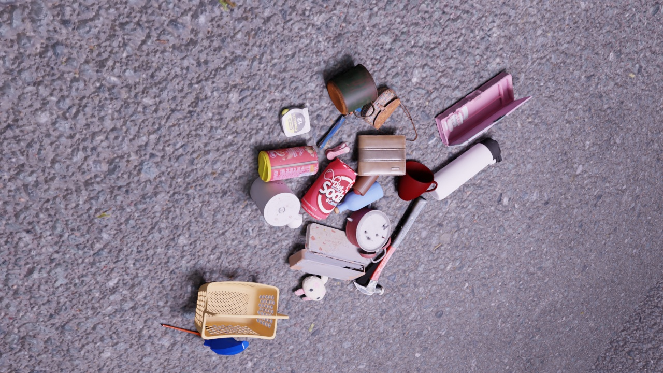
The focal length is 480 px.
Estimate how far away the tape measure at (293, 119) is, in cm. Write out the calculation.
Edges: (281, 123), (309, 118)
Actual span ≈ 6.3 cm
Span in pixels = sqrt((309 - 281)^2 + (123 - 118)^2) = 28 px
Depth = focal length * actual span / span in pixels = 480 * 6.3 / 28 = 108.0 cm
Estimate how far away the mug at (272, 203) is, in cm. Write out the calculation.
Edges: (259, 178), (291, 228)
Actual span ≈ 13.3 cm
Span in pixels = sqrt((291 - 259)^2 + (228 - 178)^2) = 59 px
Depth = focal length * actual span / span in pixels = 480 * 13.3 / 59 = 108.2 cm
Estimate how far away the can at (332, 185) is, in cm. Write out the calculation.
Edges: (348, 165), (309, 214)
Actual span ≈ 14.9 cm
Span in pixels = sqrt((348 - 309)^2 + (214 - 165)^2) = 63 px
Depth = focal length * actual span / span in pixels = 480 * 14.9 / 63 = 113.5 cm
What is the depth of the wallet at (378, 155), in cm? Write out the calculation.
Edges: (358, 155), (405, 155)
Actual span ≈ 11.5 cm
Span in pixels = 405 - 358 = 47 px
Depth = focal length * actual span / span in pixels = 480 * 11.5 / 47 = 117.4 cm
